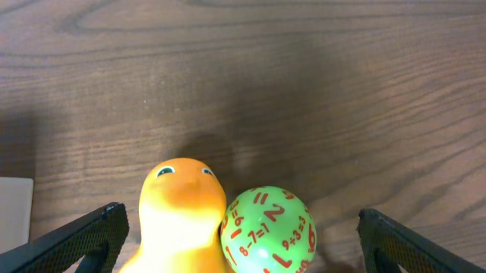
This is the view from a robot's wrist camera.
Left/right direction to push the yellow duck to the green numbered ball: right.
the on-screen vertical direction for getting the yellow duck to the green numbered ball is down
